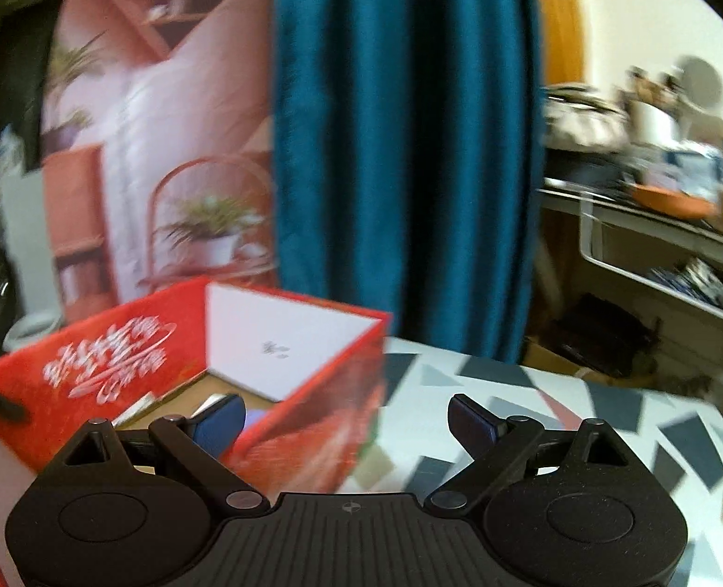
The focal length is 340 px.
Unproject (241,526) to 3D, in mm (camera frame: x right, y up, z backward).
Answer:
(-20, -38, -46)

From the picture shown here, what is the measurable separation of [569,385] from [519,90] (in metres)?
0.500

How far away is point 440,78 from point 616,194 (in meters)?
0.384

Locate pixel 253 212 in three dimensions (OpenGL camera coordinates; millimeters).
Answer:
(-351, 271, -1089)

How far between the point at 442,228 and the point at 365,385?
34.7 cm

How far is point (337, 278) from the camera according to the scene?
57.3cm

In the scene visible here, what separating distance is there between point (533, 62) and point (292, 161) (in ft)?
1.655

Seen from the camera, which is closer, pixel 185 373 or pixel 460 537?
pixel 460 537

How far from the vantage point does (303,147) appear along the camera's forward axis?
496 mm

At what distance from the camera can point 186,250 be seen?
987 millimetres

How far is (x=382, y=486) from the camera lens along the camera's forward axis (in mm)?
269

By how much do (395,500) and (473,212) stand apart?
52.7cm

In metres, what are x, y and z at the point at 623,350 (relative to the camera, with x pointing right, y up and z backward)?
(0.679, -0.133, -0.700)

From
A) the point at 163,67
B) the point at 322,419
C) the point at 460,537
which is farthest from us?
the point at 163,67

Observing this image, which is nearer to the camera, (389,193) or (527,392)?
(527,392)

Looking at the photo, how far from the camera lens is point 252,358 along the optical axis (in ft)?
1.193

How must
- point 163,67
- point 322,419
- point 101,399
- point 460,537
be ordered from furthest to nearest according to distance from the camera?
point 163,67, point 101,399, point 322,419, point 460,537

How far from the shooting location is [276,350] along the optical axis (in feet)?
1.140

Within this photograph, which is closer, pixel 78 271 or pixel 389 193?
pixel 389 193

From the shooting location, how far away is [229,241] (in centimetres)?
106.4

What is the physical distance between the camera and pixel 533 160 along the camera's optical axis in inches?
21.62

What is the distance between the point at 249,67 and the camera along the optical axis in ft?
3.002

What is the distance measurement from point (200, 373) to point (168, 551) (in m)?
0.393
